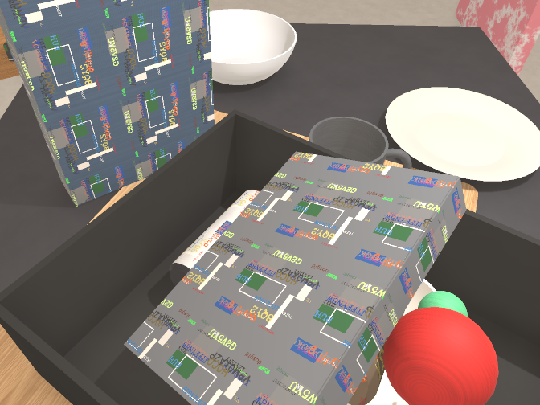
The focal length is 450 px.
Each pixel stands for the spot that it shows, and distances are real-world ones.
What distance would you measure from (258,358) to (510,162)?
50.7 cm

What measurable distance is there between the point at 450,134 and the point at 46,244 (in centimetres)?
56.6

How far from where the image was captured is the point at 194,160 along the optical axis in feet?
1.491

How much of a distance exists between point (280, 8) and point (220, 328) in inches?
95.75

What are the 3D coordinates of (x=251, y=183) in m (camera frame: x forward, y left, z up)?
(0.544, 0.023, 0.023)

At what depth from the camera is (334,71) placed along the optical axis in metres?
0.796

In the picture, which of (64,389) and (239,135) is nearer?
(64,389)

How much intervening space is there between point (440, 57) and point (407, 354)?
2.309 ft

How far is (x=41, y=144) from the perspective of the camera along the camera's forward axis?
0.622m

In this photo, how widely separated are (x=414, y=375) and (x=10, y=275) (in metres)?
0.415

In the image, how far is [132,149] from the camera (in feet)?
1.770

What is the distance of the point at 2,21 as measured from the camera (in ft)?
1.296

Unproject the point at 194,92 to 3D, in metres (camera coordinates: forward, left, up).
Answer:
(0.546, 0.092, 0.134)

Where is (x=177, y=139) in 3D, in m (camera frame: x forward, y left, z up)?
(0.575, 0.119, 0.082)

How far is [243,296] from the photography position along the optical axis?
313mm

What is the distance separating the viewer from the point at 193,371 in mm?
283

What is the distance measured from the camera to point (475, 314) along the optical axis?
0.465 meters

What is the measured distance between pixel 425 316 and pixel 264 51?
62.1 cm

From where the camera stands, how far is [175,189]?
0.448 m
